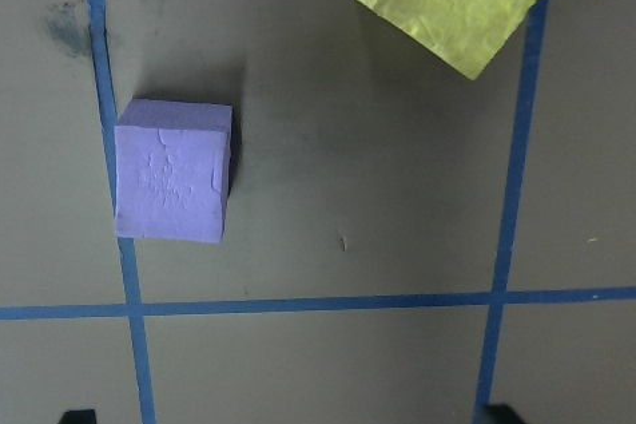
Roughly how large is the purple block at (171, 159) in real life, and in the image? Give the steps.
True size ≈ 7.7 cm
Endpoints: (167, 237), (174, 101)
Size in pixels = √((174 − 167)² + (237 − 101)²) = 136 px
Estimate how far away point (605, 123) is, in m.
0.360
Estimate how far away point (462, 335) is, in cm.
41.9
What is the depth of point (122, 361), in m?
0.432
